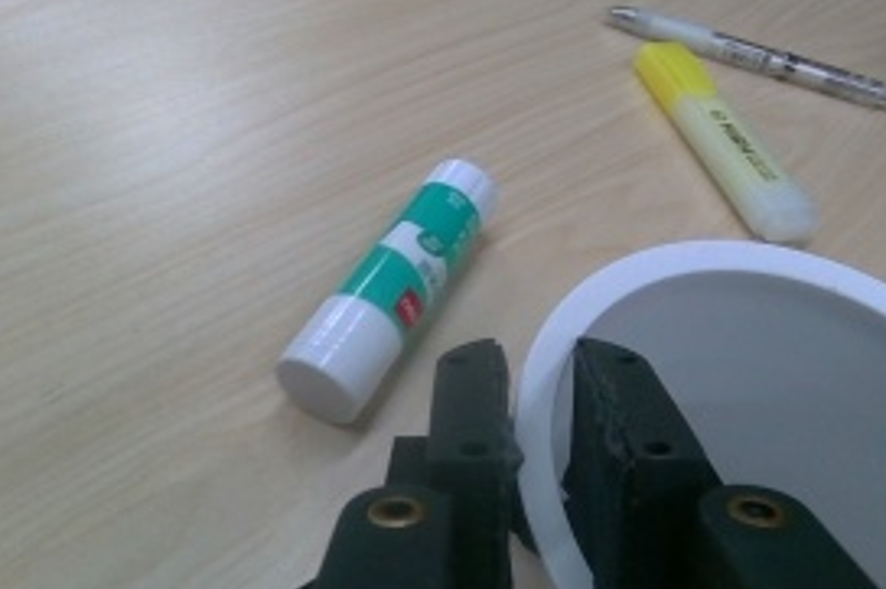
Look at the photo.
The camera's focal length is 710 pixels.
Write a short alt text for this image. Gripper at a white container's rim, with stationery nearby
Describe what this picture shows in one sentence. A black gripper is positioned with its fingers on either side of the rim of a round white container, on a light wood-grain table that also holds a green and white glue stick, a yellow-capped highlighter and a pen.
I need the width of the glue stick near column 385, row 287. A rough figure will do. 1 in
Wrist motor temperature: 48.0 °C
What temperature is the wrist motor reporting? 48.0 °C
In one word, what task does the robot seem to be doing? Grasping
